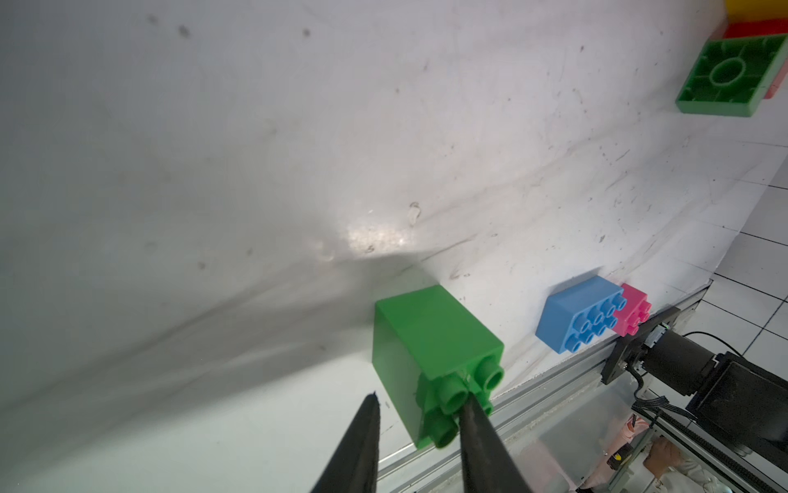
Measure the gap from the fingertips to the green base cube located at 726,81. Answer: approx. 22.9cm
The gripper tips — how far from the blue brick located at 578,310? Answer: approx. 13.5cm
What's the forward offset of the pink brick located at 633,315 from the fingertips along the tool axis? Answer: approx. 12.9cm
